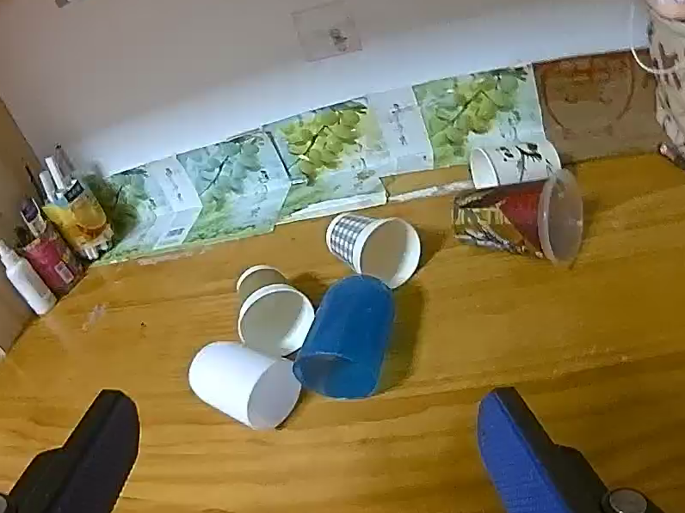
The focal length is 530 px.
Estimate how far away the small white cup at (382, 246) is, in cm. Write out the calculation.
Physical size: about 9.8 cm
Edges: (330, 223), (418, 263)
Size in the image = sqrt((418 - 330)^2 + (263 - 223)^2) = 97 px
Depth = focal length * physical size / size in the image = 530 * 9.8 / 97 = 53.5 cm
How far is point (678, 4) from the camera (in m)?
0.39
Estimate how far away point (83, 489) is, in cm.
8.4
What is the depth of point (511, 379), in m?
0.39
